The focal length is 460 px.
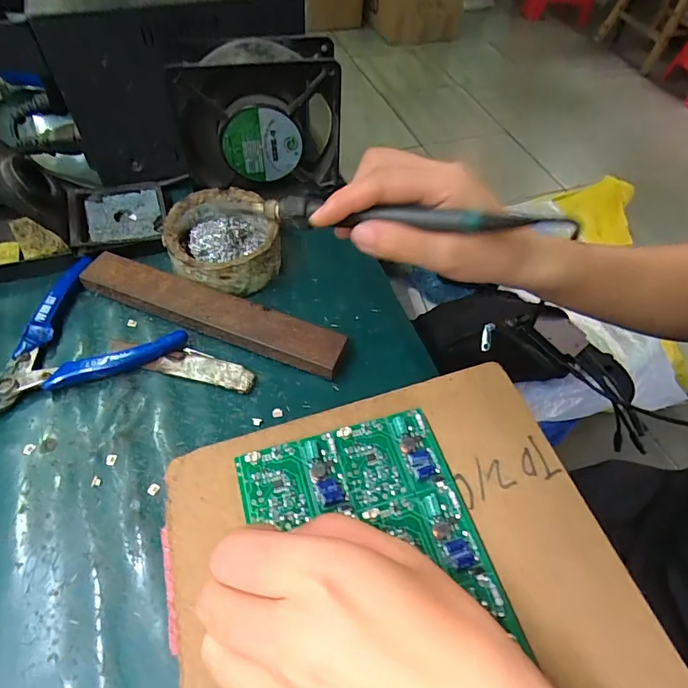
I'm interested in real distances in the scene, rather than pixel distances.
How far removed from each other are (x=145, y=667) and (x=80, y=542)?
71 millimetres

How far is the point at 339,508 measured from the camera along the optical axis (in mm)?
229

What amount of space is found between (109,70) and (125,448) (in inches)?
10.68

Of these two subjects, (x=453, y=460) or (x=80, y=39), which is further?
(x=80, y=39)

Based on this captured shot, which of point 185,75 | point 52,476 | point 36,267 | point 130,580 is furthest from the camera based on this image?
point 36,267

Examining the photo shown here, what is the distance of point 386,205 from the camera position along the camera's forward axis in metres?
0.263

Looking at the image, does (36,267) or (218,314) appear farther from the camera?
(36,267)

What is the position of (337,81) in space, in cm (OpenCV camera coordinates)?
(-0.5, -18.6, 32.5)

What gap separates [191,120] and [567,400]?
26.10 inches

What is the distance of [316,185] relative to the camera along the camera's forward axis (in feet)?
1.297

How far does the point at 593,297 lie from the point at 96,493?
0.337 metres

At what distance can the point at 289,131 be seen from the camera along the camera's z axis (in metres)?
0.347

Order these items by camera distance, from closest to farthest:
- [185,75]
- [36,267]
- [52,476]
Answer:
[52,476] → [185,75] → [36,267]

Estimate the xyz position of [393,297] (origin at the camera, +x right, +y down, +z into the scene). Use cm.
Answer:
(3.8, -3.6, 34.8)

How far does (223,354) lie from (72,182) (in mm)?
240

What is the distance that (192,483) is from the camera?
0.800 ft

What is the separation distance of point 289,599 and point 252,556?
2.1 centimetres

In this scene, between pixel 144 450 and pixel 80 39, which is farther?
pixel 80 39

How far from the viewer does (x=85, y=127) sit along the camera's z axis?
0.363 metres

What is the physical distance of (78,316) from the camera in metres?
0.325

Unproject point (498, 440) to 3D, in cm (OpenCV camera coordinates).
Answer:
(9.0, 5.6, 26.6)

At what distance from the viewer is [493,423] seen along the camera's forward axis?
0.271 m

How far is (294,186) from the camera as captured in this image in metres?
0.391
